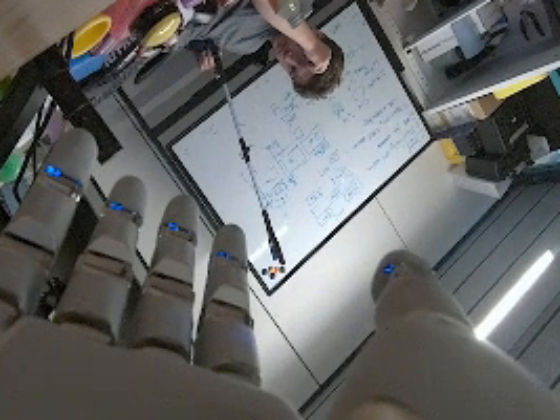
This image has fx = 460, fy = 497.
[request] Compute the depth of the spot at x=435, y=103 in camera coordinates.
[reply] About 2.45 m
[request] Tell me the distance from the viewpoint to the spot at x=166, y=64.
[reply] About 1.97 m
[request] Not the pixel distance, the real one: how far is the spot at x=531, y=263 from the spot at x=418, y=43?
[reply] About 1.14 m
[request] How far would I have to move to get from the spot at x=466, y=295 to the spot at x=445, y=3 in a straight line?
[reply] About 1.31 m
[request] What distance is the spot at x=36, y=13 from the camera at?
[reply] About 0.41 m
[request] How far from the camera would you say the spot at x=445, y=3 is?
[reply] About 2.31 m
